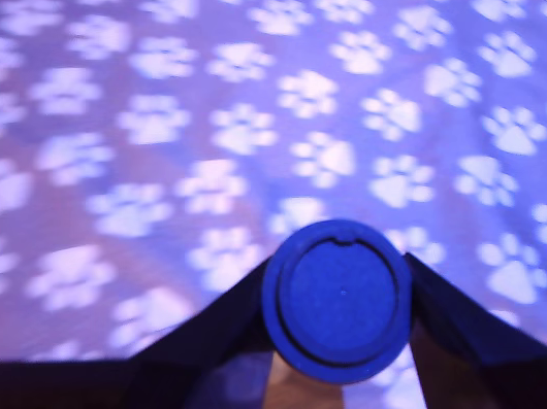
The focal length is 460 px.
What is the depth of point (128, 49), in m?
0.274
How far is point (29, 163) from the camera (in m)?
0.241
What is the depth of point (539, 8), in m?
0.300
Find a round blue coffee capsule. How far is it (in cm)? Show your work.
Pixel: (335, 287)
Opposite edges: (336, 219), (336, 382)
Apparent span = 382 − 219 = 163 px
Actual span ≈ 3.4 cm
Depth = focal length × actual span / apparent span = 460 × 3.4 / 163 = 9.6 cm
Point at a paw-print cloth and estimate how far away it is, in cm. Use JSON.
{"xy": [215, 83], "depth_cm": 26.7}
